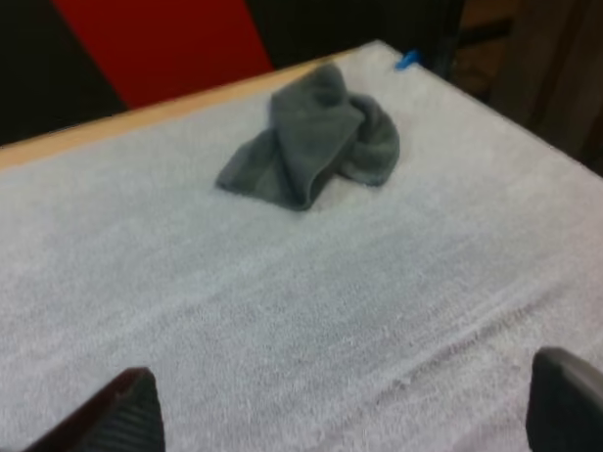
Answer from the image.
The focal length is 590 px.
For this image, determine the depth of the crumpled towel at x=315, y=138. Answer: Around 26.5 in.
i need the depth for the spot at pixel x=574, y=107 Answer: 58.7 in from the camera.
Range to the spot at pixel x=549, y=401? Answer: 3.4 in from the camera.
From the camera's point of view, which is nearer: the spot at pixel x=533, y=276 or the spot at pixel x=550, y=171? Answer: The spot at pixel x=533, y=276 is the nearer one.
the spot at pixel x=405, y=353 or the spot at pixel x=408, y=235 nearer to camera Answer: I'd say the spot at pixel x=405, y=353.
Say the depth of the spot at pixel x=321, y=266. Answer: Looks like 22.3 in.
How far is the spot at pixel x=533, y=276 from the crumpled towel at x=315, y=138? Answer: Best guess: 10.8 in.
